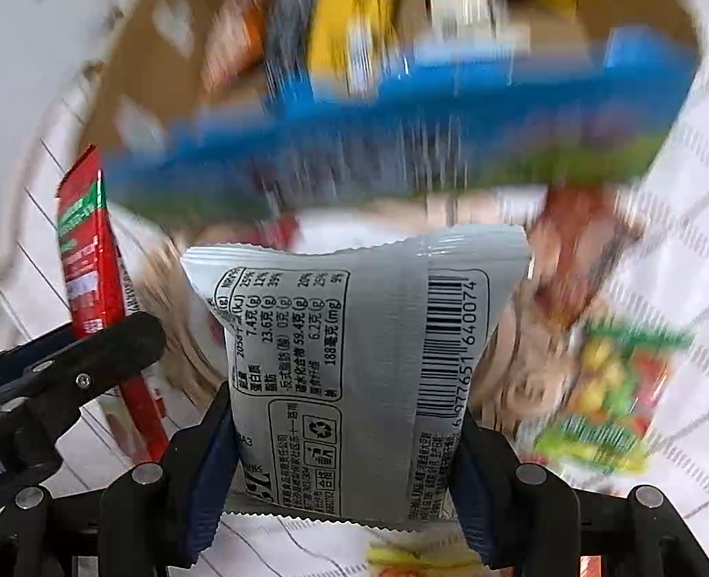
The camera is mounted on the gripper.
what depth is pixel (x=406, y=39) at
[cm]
Roughly 25.6 cm from the viewpoint.
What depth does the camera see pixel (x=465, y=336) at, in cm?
8.2 cm from the camera.
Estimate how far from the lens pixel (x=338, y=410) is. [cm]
Somewhere near 8.9 cm.
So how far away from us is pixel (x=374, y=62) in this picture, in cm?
About 26.0 cm from the camera.
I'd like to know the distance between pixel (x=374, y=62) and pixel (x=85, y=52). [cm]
It comes to 117.9 cm.
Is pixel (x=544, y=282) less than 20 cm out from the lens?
no
